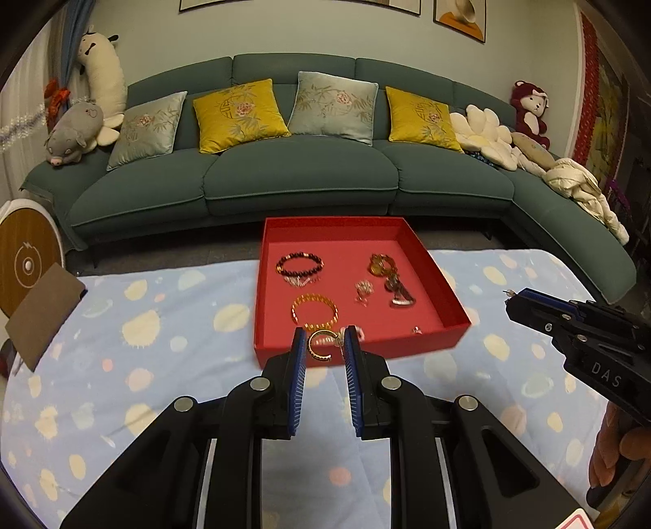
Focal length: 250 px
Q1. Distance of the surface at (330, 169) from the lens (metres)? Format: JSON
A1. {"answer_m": 0.83}

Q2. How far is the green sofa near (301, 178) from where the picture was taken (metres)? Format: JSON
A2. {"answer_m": 0.80}

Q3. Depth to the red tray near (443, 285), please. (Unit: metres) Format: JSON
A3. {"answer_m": 0.31}

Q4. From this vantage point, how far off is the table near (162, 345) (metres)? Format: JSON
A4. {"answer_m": 0.26}

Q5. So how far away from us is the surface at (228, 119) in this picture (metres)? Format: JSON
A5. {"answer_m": 0.92}

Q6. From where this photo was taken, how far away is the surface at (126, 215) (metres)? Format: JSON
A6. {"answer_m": 0.70}

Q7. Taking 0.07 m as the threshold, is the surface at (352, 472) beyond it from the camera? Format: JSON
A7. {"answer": true}

